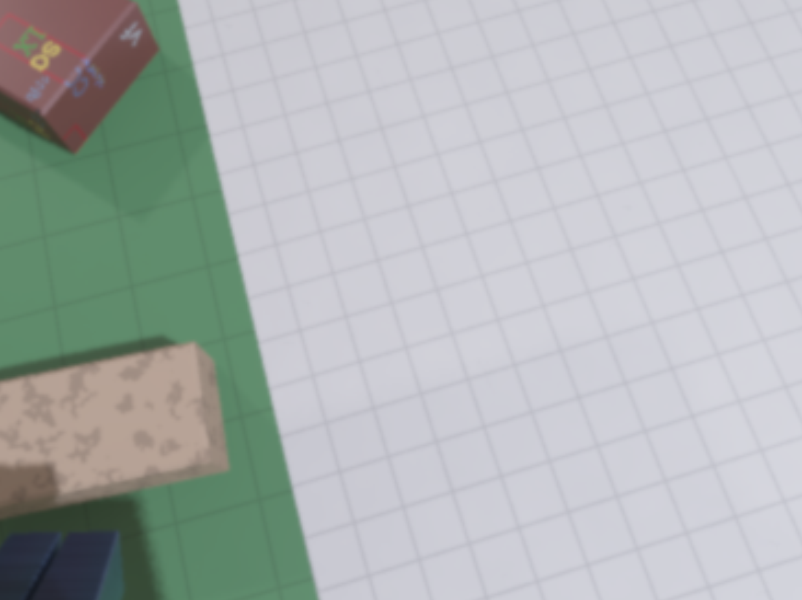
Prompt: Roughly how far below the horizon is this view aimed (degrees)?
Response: 74

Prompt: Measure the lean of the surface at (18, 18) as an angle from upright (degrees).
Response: 90

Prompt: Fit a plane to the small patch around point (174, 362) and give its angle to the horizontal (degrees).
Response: 1

